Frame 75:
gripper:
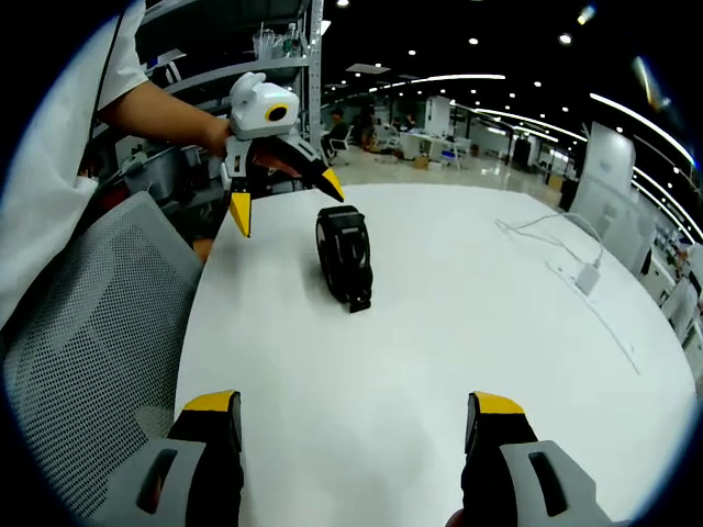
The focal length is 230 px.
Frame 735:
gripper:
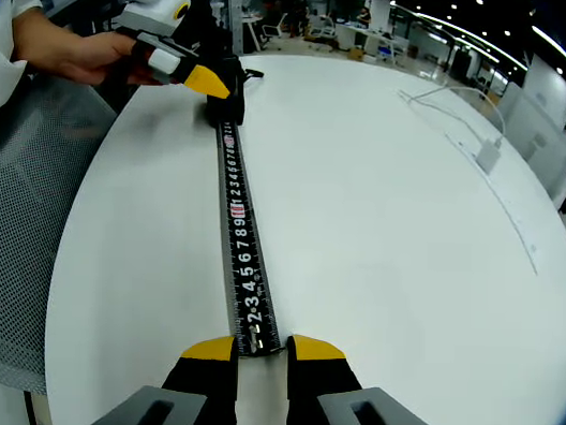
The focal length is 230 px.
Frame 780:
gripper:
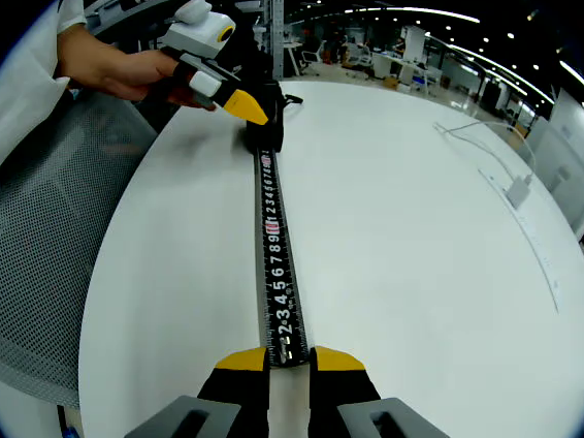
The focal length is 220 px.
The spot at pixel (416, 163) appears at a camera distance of 10.1 inches.
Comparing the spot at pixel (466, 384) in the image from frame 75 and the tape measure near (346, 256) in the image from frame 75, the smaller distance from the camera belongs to the spot at pixel (466, 384) in the image from frame 75.
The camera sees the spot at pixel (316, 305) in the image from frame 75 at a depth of 9.6 inches.
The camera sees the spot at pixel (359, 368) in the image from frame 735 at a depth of 4.4 inches.
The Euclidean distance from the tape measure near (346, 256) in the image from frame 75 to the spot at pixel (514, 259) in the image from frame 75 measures 10.8 inches.
